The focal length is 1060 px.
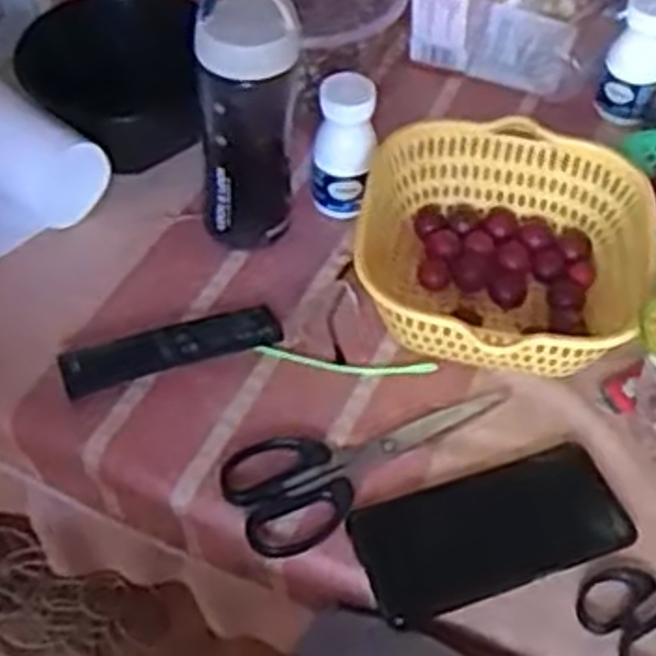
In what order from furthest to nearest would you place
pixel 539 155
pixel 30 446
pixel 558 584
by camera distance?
pixel 539 155, pixel 30 446, pixel 558 584

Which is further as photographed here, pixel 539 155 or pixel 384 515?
pixel 539 155

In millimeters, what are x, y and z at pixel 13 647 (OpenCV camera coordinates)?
(-295, 298, 1022)

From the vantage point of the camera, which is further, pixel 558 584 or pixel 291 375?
pixel 291 375

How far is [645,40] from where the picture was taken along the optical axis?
0.835 metres

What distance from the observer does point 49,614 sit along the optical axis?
1.038 m

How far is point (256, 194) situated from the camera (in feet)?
2.461

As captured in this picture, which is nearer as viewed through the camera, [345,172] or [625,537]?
[625,537]

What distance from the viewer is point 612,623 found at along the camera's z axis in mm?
620

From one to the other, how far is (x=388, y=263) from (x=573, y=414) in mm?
166

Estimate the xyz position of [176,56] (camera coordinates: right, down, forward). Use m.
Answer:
(-0.115, -0.205, 0.790)

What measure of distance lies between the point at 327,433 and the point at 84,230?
9.88 inches

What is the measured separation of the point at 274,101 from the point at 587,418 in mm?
289

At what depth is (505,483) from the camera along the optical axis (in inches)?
26.46

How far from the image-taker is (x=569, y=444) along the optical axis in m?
0.689

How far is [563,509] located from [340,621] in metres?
0.152

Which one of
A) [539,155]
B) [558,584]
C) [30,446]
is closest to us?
[558,584]

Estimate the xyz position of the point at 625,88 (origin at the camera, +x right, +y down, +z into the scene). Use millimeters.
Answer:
(245, -197, 866)

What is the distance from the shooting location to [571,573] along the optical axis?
25.14 inches

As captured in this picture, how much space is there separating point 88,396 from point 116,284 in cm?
10.3

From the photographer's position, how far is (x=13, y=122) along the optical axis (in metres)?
0.772

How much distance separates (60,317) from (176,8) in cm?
27.0

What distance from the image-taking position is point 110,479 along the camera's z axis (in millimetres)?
689
